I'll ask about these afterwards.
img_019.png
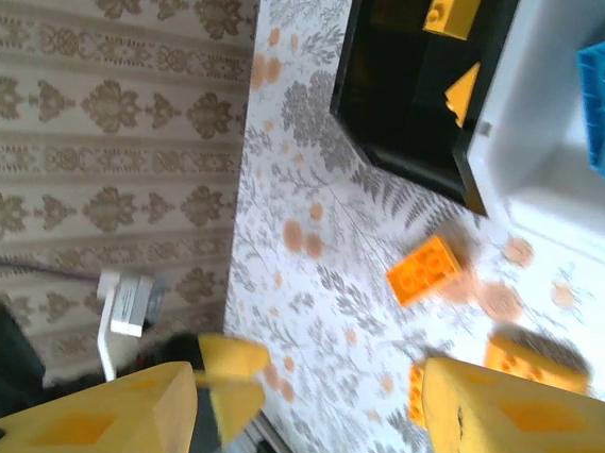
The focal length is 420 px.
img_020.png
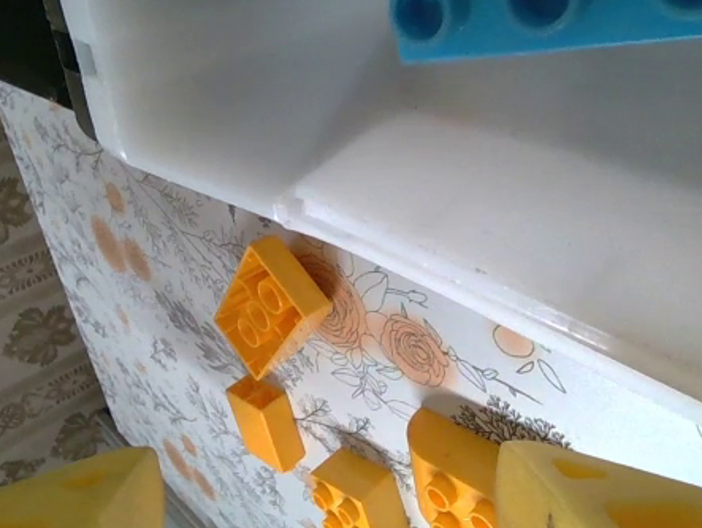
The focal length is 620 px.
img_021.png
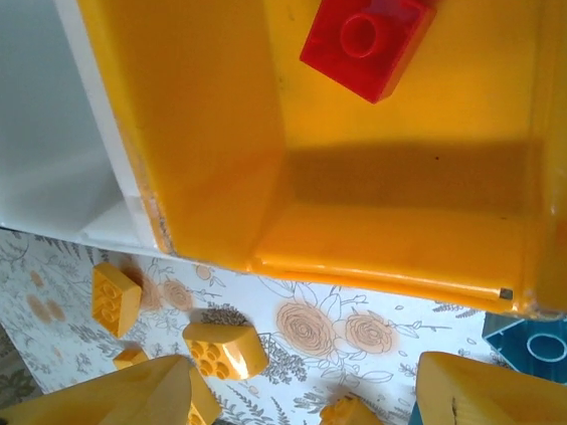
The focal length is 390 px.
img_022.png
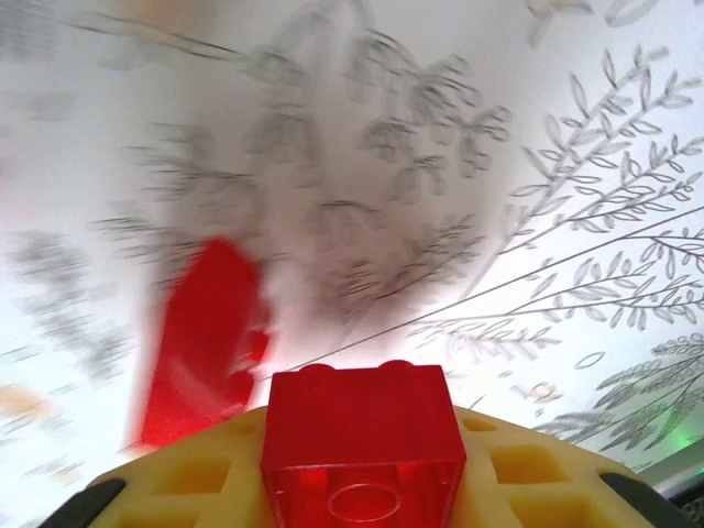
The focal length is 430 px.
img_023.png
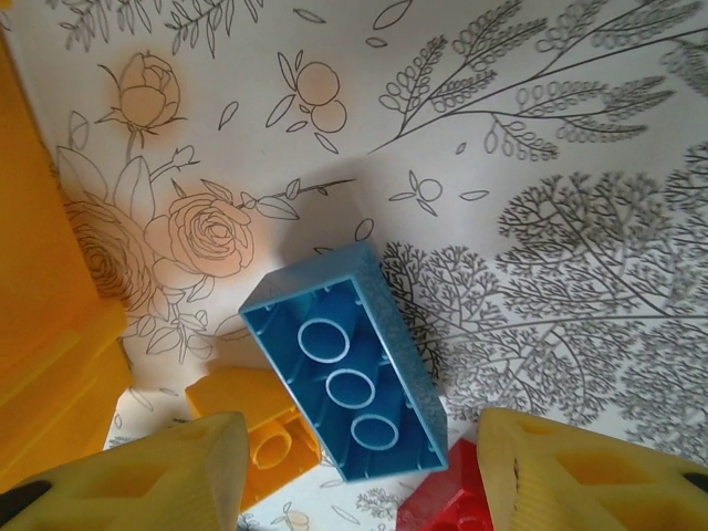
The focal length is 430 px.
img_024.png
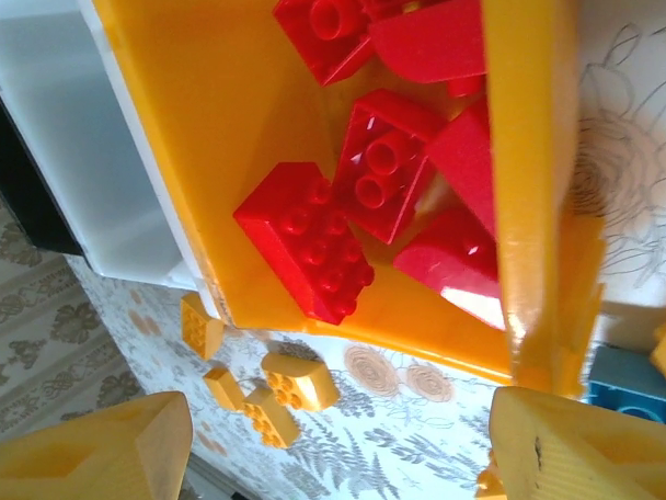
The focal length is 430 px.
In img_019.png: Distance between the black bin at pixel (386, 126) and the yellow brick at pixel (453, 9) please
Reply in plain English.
About 0.094 metres apart.
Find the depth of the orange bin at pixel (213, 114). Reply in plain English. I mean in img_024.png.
Close to 0.144 metres.
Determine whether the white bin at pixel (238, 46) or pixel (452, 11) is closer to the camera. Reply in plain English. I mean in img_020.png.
Pixel (452, 11), I think.
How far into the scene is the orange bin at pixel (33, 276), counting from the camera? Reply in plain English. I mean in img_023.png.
Depth: 0.114 metres.
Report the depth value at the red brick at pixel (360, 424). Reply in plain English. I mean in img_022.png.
0.068 metres, roughly.
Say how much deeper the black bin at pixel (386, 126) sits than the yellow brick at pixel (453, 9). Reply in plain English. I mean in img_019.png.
My estimate is 0.060 metres.
